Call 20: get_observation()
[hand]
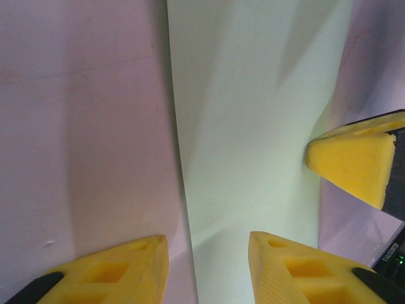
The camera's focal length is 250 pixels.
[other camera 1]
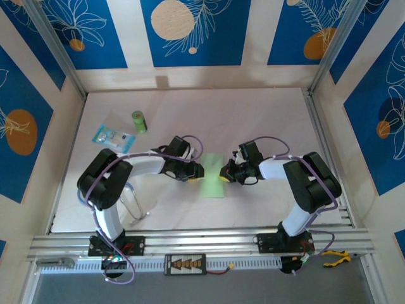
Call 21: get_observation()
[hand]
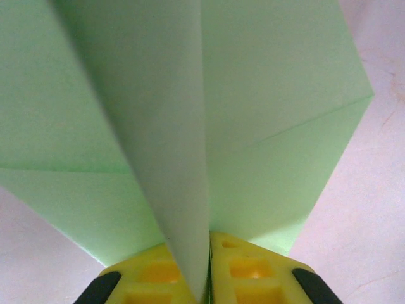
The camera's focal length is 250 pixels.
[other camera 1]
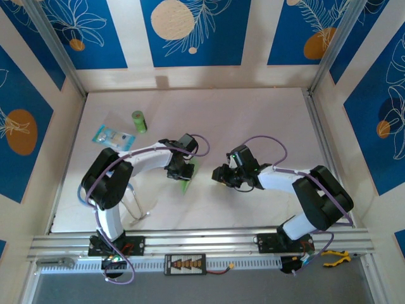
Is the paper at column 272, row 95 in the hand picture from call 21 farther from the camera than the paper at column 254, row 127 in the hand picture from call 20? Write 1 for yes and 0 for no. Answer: 0
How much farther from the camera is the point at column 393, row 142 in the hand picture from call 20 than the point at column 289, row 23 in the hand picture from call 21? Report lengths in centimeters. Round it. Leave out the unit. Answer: 3
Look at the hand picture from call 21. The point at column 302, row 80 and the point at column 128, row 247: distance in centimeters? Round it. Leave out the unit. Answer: 8
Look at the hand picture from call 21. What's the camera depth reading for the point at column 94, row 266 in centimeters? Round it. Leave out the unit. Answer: 10
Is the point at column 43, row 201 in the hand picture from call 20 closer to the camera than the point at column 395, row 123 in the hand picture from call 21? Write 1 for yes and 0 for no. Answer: 1
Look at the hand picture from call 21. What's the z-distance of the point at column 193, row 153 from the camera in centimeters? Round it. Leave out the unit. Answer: 7
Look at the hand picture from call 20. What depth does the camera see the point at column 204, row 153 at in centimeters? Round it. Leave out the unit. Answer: 9
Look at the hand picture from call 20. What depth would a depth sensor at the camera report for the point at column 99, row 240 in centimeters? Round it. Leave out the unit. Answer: 8
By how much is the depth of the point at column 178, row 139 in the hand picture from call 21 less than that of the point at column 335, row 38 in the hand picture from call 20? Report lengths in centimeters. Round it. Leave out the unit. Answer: 6
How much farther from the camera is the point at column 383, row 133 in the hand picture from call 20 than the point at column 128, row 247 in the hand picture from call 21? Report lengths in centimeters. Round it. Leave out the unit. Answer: 3
